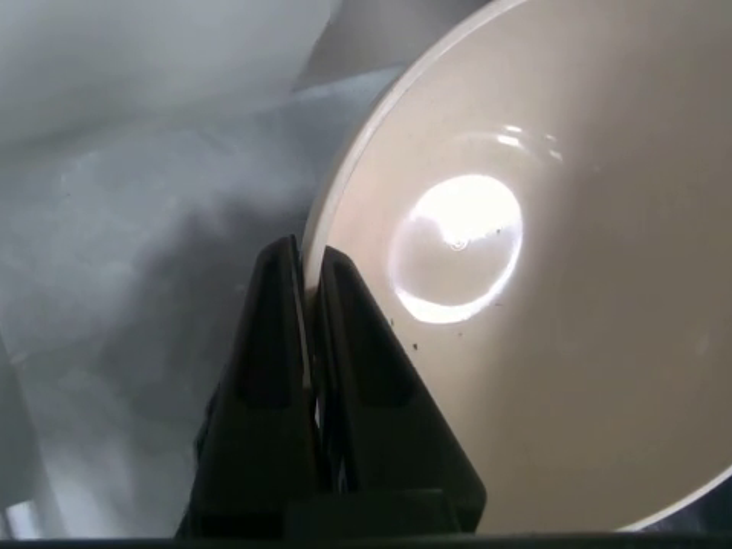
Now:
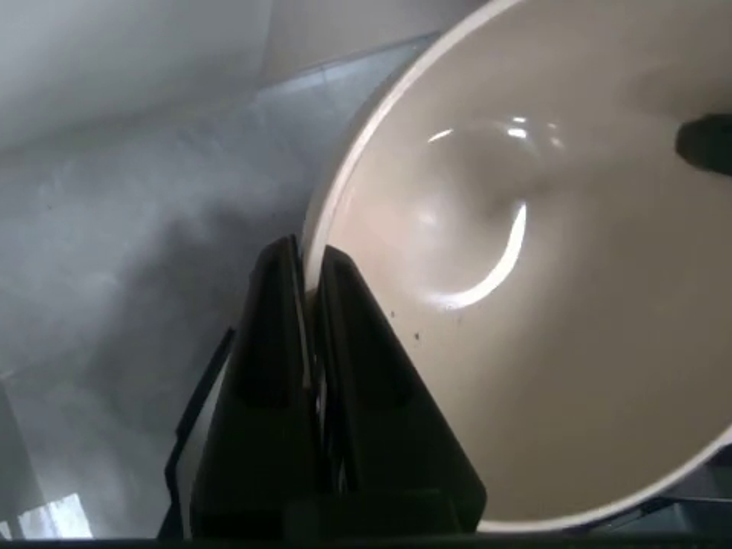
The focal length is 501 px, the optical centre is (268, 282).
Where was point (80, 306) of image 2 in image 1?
[96, 294]
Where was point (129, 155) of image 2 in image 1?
[151, 148]
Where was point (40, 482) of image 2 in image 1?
[48, 468]
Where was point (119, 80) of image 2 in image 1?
[190, 71]
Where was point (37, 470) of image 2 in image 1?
[45, 456]
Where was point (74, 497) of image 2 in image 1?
[84, 487]
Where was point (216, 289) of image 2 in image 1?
[229, 282]
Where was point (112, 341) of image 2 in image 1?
[126, 329]
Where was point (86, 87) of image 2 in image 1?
[160, 76]
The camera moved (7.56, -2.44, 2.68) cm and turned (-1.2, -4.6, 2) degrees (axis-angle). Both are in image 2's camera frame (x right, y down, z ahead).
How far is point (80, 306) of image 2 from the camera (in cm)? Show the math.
Match in image 1: (96, 294)
Lens distortion: small
Without the rotation = (96, 294) rotated by (1.2, 4.6, -2) degrees = (140, 289)
Disparity in x = 140 - 80 = 60 px
Pixels from centre = 140 - 268 = -128 px
Depth = (focal length × move right - pixels from centre × move ahead) / disparity = (501 × 7.56 - (-128) × 2.68) / 60 = (3787.56 - (-343.04)) / 60 = 4130.6 / 60 = 68.8 cm
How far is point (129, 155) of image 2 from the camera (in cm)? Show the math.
Match in image 1: (151, 148)
Lens distortion: small
Without the rotation = (151, 148) rotated by (1.2, 4.6, -2) degrees = (187, 142)
Disparity in x = 187 - 129 = 58 px
Pixels from centre = 187 - 268 = -81 px
Depth = (focal length × move right - pixels from centre × move ahead) / disparity = (501 × 7.56 - (-81) × 2.68) / 58 = (3787.56 - (-217.08)) / 58 = 4004.64 / 58 = 69.0 cm
